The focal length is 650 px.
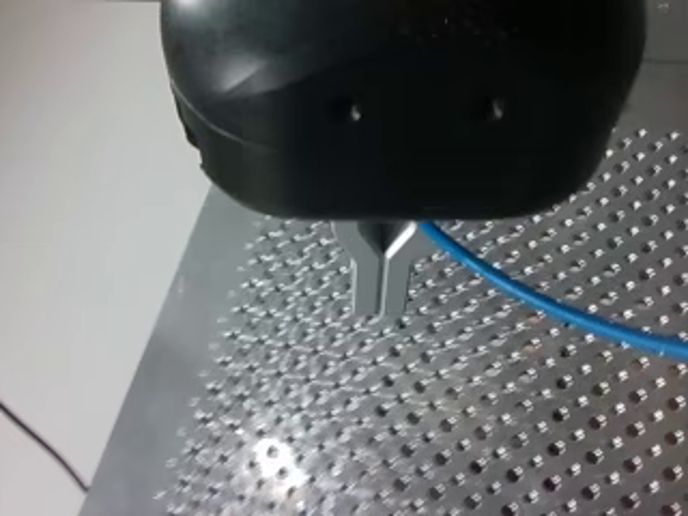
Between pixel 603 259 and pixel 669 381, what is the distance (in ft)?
0.278

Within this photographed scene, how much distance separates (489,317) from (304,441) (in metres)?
0.139

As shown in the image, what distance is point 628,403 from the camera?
374mm

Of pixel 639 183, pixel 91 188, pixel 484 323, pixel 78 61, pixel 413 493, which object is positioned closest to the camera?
pixel 413 493

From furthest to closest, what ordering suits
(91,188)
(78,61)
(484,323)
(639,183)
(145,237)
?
1. (78,61)
2. (91,188)
3. (145,237)
4. (639,183)
5. (484,323)

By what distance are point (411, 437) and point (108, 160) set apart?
0.351 metres

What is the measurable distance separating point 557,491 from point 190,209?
1.074 feet

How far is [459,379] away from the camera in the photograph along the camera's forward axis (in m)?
0.397

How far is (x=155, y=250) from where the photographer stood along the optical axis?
1.629 feet

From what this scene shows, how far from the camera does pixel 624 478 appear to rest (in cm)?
35.5

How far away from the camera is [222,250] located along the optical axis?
475 mm

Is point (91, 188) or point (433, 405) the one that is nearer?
point (433, 405)

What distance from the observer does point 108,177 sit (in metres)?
0.546

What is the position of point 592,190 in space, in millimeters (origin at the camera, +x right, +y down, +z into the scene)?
(167, -45, 446)

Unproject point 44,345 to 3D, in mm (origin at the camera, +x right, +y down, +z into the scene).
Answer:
(-219, 64, 472)

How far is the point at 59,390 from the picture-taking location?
452 millimetres

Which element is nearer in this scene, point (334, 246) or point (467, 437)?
point (467, 437)

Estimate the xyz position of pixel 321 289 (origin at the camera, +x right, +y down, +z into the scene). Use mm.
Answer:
(-15, 21, 445)

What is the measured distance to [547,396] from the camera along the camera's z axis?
0.384 metres

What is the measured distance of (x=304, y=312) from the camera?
439mm

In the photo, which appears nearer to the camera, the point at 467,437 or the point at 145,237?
the point at 467,437

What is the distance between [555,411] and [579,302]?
0.071m

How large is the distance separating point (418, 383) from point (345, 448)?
5.9 cm
